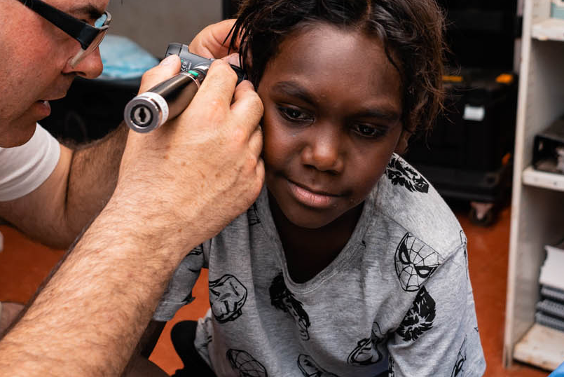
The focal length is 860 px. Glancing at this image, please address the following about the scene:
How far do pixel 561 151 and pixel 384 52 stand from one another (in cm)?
137

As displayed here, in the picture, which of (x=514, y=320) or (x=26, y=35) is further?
(x=514, y=320)

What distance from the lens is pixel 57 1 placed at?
95 cm

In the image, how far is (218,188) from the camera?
0.90 m

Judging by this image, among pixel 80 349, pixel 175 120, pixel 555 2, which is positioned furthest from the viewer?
pixel 555 2

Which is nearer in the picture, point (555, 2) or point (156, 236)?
point (156, 236)

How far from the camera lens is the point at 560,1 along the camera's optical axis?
2201mm

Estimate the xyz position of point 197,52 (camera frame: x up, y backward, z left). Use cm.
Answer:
(20, -124, 12)

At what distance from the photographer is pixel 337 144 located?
1019 mm

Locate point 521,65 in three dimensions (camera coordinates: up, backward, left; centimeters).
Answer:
(31, -215, -61)

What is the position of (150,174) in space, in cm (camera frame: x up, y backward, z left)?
(2, -89, 14)

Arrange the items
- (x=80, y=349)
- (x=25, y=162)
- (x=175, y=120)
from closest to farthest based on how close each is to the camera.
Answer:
(x=80, y=349) < (x=175, y=120) < (x=25, y=162)

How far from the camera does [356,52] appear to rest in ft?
3.35

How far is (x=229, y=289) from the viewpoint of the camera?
1.15 meters

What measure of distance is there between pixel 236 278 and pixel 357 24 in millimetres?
369

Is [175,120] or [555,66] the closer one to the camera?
[175,120]

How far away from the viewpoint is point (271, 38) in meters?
1.09

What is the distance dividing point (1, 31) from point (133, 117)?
0.21m

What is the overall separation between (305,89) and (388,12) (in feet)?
0.47

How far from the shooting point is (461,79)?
326 cm

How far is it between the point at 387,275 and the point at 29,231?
0.71 m

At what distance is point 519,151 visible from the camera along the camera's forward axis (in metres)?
2.23

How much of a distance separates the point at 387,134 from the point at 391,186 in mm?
112
